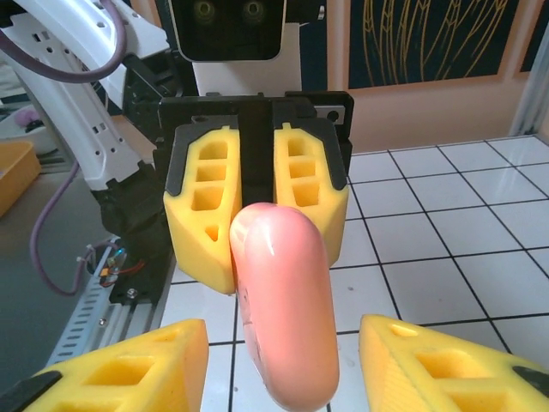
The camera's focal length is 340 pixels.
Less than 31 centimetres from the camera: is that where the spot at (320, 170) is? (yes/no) Yes
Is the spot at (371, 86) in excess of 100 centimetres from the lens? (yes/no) No
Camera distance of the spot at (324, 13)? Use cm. Close to 61.7 centimetres.
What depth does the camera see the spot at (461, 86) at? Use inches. Looks like 27.7 inches.
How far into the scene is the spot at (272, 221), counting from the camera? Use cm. The depth is 8.3 centimetres.
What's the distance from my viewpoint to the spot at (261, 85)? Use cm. Estimated at 16.4 centimetres.
